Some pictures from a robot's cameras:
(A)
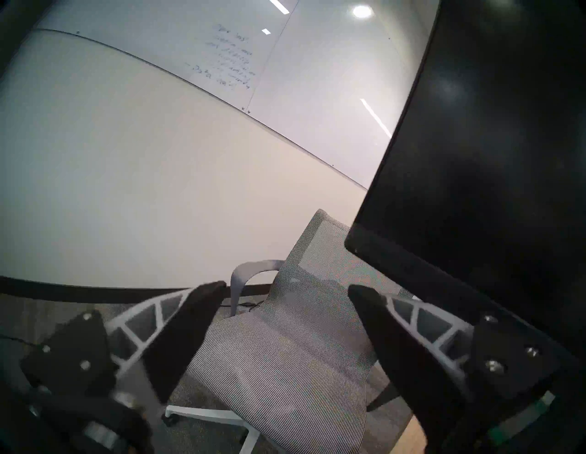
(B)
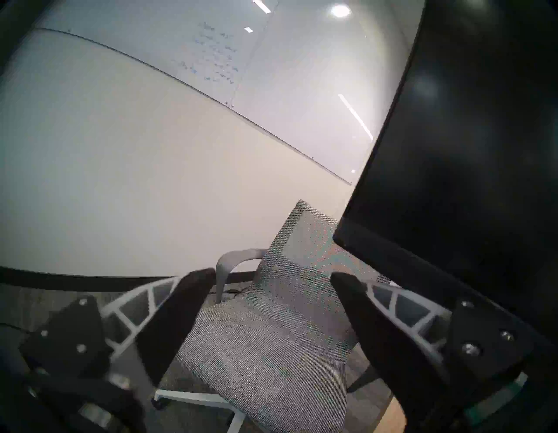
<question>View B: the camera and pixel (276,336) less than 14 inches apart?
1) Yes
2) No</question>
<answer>2</answer>
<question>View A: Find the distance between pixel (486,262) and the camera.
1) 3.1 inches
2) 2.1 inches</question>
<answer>1</answer>
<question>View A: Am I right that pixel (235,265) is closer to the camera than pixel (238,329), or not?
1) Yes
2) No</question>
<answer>2</answer>
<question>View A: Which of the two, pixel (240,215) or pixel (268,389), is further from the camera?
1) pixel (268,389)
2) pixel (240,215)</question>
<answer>2</answer>
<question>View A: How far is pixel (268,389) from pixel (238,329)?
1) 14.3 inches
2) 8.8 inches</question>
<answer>2</answer>
